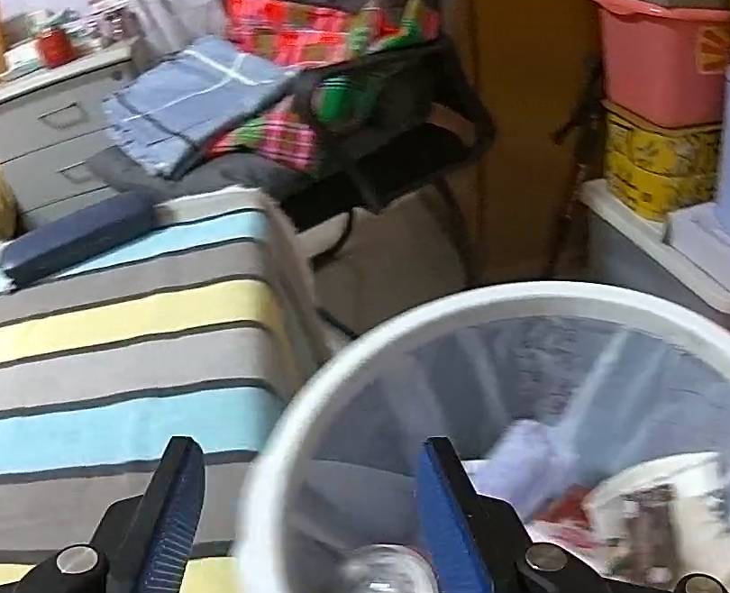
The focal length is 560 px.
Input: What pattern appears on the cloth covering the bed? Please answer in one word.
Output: Stripes
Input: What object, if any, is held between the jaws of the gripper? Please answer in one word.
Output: Nothing
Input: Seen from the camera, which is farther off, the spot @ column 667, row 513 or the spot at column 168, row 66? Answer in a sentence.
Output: The spot at column 168, row 66 is further away.
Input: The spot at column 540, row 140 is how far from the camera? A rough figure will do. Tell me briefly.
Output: About 97 centimeters from the camera.
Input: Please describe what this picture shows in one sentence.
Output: An open gripper is positioned over a round, white-rimmed bin containing discarded items, beside a covered bed, with a black chair holding folded fabrics, a set of drawers and stacked containers in the background.
